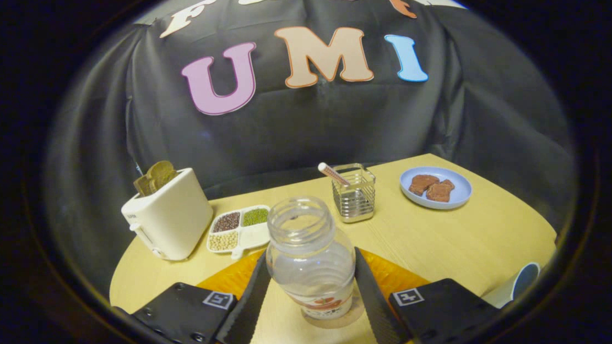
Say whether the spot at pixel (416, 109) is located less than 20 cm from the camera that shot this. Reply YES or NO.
NO
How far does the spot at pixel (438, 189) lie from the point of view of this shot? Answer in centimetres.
32.7 cm
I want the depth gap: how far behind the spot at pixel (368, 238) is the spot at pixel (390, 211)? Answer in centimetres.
5.4 cm
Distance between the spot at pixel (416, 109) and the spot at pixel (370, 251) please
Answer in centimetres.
65.5 cm
